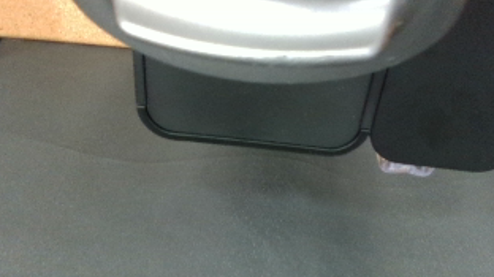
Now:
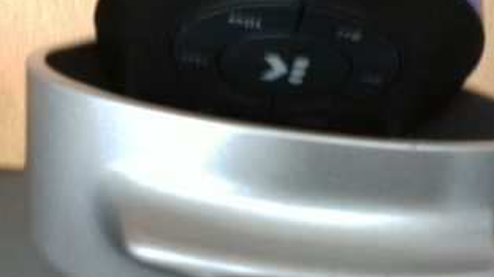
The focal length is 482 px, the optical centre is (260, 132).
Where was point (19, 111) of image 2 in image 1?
out of view
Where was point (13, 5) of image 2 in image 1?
out of view
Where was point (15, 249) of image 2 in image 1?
[48, 103]
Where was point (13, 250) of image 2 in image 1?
[46, 104]
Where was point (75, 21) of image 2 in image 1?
out of view
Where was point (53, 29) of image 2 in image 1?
out of view
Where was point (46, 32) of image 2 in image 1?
out of view
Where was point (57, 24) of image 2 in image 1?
out of view
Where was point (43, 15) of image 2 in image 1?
out of view
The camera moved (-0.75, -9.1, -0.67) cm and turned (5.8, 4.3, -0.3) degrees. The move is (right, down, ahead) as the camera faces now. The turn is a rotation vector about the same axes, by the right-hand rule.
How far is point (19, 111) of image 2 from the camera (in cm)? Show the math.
Match in image 1: out of view, so can't triangulate
Depth: about 53.1 cm
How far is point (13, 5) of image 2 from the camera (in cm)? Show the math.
Match in image 1: out of view, so can't triangulate
Depth: about 47.7 cm
